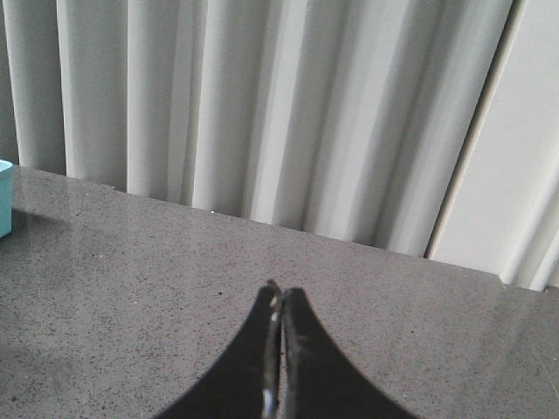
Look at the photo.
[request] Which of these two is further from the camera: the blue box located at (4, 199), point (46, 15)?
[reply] point (46, 15)
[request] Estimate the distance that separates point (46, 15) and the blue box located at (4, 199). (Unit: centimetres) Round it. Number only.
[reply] 32
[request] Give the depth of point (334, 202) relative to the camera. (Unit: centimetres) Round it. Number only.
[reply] 72
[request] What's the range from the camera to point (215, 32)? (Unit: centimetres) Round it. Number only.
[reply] 63
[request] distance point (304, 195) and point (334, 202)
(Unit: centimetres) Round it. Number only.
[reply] 5
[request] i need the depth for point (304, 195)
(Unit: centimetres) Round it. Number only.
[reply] 73
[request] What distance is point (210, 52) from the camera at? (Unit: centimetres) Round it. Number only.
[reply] 64
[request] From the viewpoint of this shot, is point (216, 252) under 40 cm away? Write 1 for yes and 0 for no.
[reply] 0
